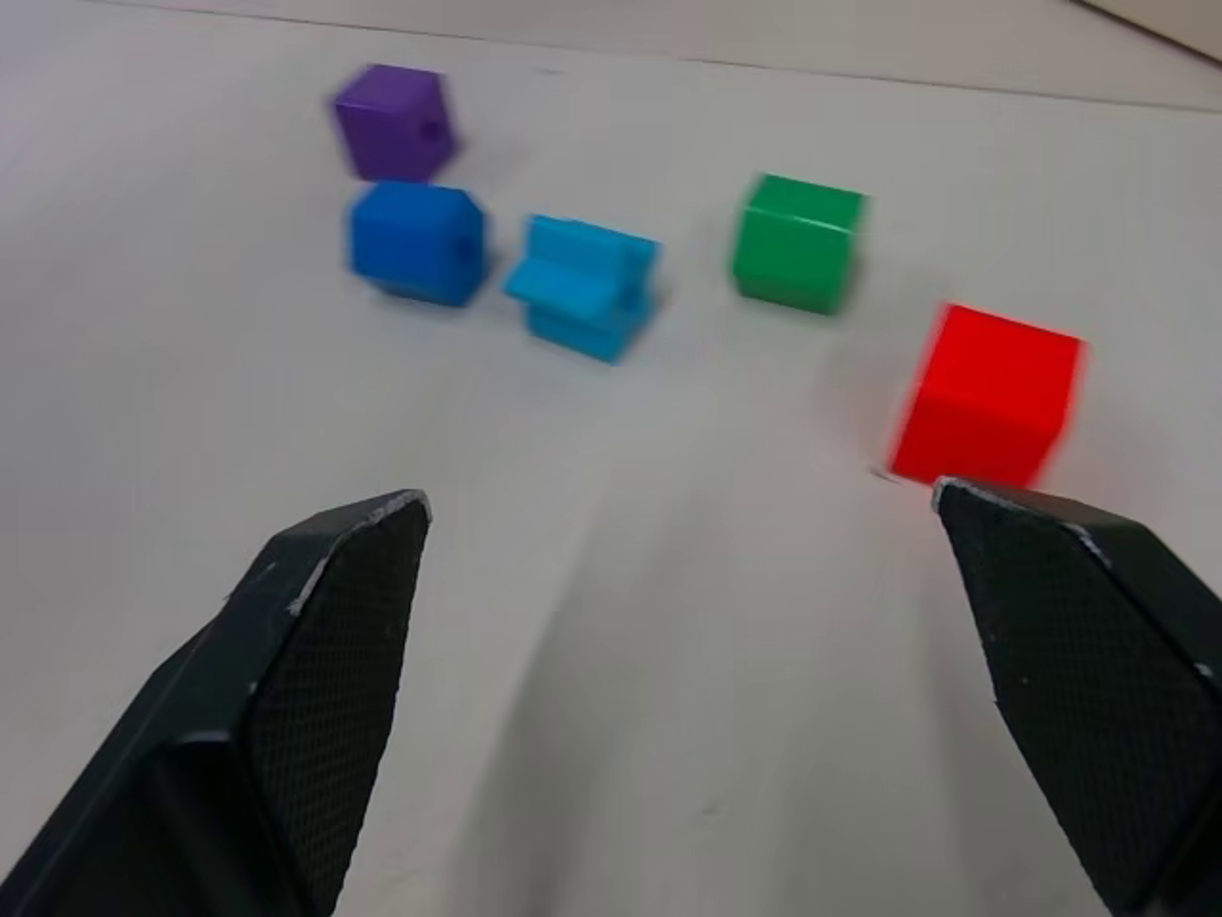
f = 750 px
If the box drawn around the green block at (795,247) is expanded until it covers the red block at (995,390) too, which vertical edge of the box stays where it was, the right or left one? left
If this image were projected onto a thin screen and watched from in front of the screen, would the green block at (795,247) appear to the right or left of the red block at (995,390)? left
